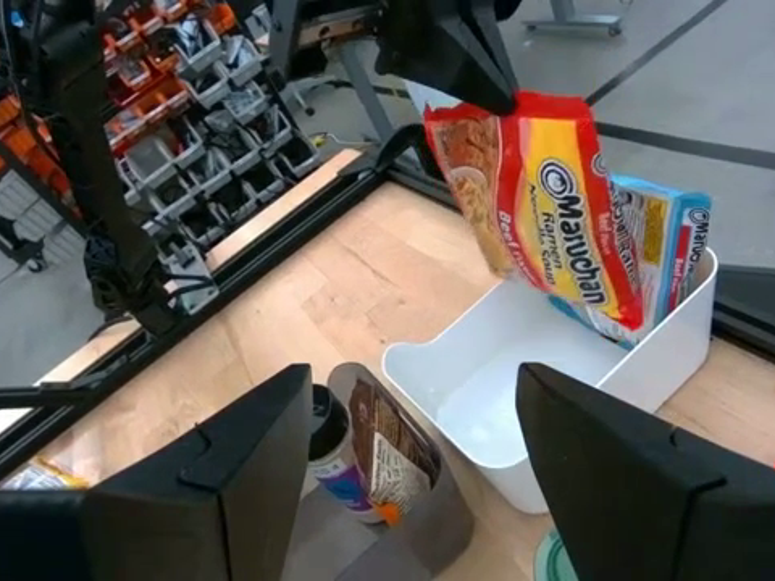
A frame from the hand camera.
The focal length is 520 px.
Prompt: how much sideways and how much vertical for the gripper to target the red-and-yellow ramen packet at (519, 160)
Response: 0.073 meters right; 0.025 meters up

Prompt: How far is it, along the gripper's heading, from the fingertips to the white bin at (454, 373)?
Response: 0.275 meters

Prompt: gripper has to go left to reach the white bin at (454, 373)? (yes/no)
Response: no

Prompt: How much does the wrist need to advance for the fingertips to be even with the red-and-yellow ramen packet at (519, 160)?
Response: 0.192 meters

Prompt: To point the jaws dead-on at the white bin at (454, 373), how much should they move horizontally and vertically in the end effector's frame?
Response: 0.063 meters right; 0.152 meters down

